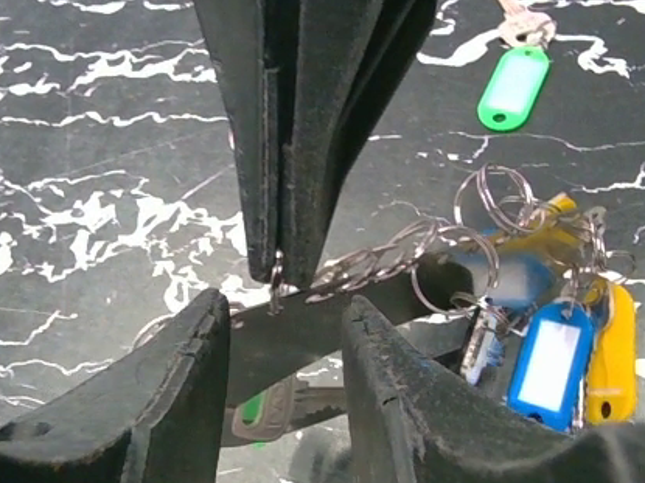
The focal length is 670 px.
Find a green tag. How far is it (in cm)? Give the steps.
Position in the image: (513, 86)
Edges: (491, 76), (536, 99)
Apparent size = √((536 − 491)² + (99 − 76)²) = 51 px
Physical size ≈ 2.3 cm
Depth = focal length × physical size / apparent size = 670 × 2.3 / 51 = 30.2 cm
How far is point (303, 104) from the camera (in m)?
0.13
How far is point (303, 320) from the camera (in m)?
0.17
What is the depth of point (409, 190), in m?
0.29
